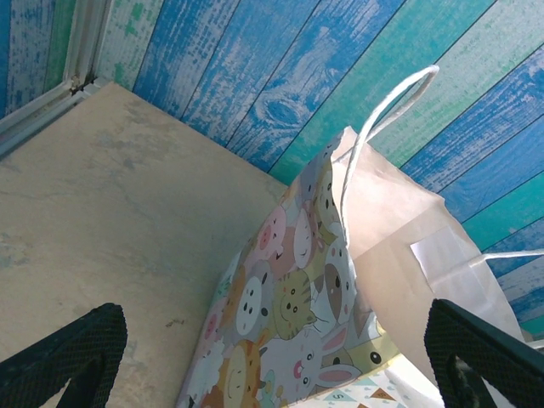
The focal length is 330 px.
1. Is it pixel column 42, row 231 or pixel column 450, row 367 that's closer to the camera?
pixel column 450, row 367
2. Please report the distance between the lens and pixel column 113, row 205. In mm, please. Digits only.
420
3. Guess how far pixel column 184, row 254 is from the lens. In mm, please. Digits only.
433
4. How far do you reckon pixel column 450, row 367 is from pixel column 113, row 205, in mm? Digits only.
420
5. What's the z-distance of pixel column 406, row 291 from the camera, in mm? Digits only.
308
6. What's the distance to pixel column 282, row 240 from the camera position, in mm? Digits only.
278
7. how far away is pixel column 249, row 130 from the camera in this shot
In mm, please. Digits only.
603
